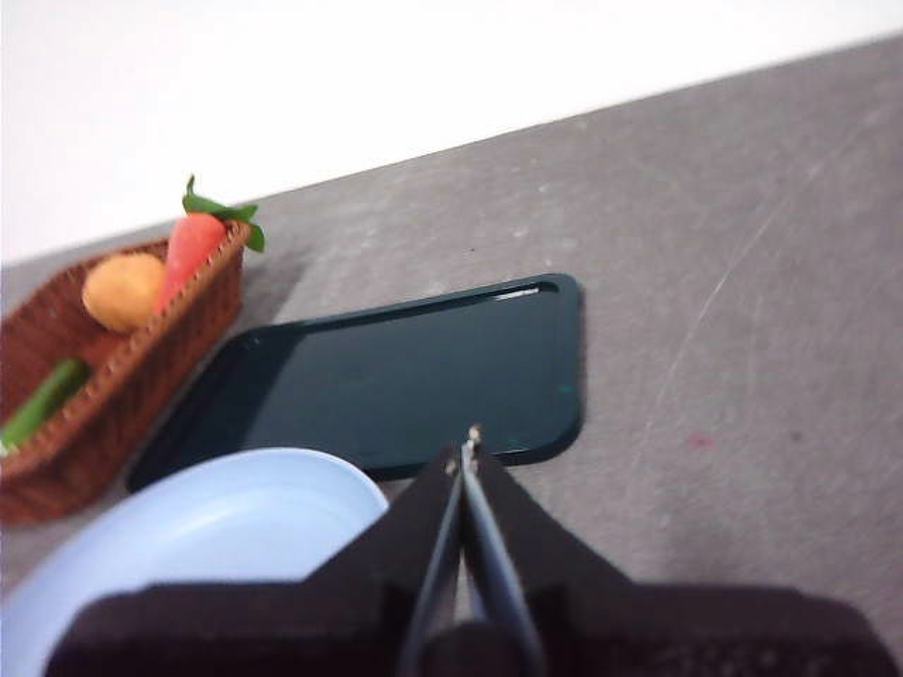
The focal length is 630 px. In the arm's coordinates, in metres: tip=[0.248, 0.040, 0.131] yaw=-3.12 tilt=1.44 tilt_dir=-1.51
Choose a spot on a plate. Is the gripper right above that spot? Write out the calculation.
Plate: pixel (185, 542)
Spot straight below the gripper: below the image
Gap right in the image ≈ -0.179 m
Gap up in the image ≈ 0.129 m
Image right, in the arm's axes = (cos(yaw), sin(yaw)) = (cos(-3.12), sin(-3.12)) = (-1.000, -0.022)
Image up, in the arm's axes = (-sin(yaw), cos(yaw)) = (0.022, -1.000)
Move = gap right × image right + gap up × image up = -0.179 × (-1.000, -0.022) + 0.129 × (0.022, -1.000) = (0.182, -0.125) m
Goal = tip + move = (0.248, 0.040) + (0.182, -0.125) = (0.430, -0.085) m
Distance to move = √(0.182² + (-0.125)²) = 0.221 m
Lined up (within 0.02 m)? 0.221 ≥ 0.02, so no
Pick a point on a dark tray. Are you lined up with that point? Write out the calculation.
Dark tray: pixel (425, 373)
Spot straight below the gripper: below the image
Gap right in the image ≈ -0.052 m
Gap up in the image ≈ 0.218 m
Image right, in the arm's axes = (cos(yaw), sin(yaw)) = (cos(-3.12), sin(-3.12)) = (-1.000, -0.022)
Image up, in the arm's axes = (-sin(yaw), cos(yaw)) = (0.022, -1.000)
Move = gap right × image right + gap up × image up = -0.052 × (-1.000, -0.022) + 0.218 × (0.022, -1.000) = (0.057, -0.217) m
Goal = tip + move = (0.248, 0.040) + (0.057, -0.217) = (0.305, -0.177) m
Distance to move = √(0.057² + (-0.217)²) = 0.224 m
Lined up (within 0.02 m)? 0.224 ≥ 0.02, so no
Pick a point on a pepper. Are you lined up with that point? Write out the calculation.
Pepper: pixel (45, 399)
Spot straight below the gripper: below the image
Gap right in the image ≈ -0.303 m
Gap up in the image ≈ 0.242 m
Image right, in the arm's axes = (cos(yaw), sin(yaw)) = (cos(-3.12), sin(-3.12)) = (-1.000, -0.022)
Image up, in the arm's axes = (-sin(yaw), cos(yaw)) = (0.022, -1.000)
Move = gap right × image right + gap up × image up = -0.303 × (-1.000, -0.022) + 0.242 × (0.022, -1.000) = (0.308, -0.235) m
Goal = tip + move = (0.248, 0.040) + (0.308, -0.235) = (0.556, -0.195) m
Distance to move = √(0.308² + (-0.235)²) = 0.387 m
Lined up (within 0.02 m)? 0.387 ≥ 0.02, so no
